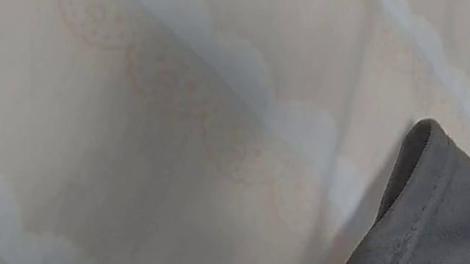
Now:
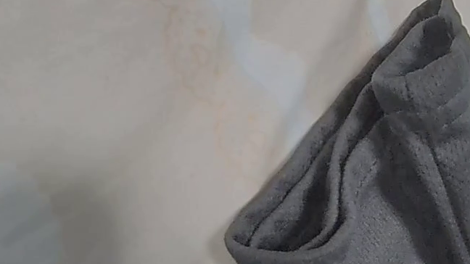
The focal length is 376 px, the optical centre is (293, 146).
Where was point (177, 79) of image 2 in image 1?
out of view
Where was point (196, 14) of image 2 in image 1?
out of view
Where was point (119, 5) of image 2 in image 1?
out of view
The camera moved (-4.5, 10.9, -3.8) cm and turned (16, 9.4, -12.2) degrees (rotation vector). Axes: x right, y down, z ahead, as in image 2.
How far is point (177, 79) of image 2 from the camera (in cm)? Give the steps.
In image 1: out of view, so can't triangulate
Depth: about 9.0 cm
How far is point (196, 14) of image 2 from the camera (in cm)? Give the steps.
In image 1: out of view, so can't triangulate
Depth: about 9.8 cm
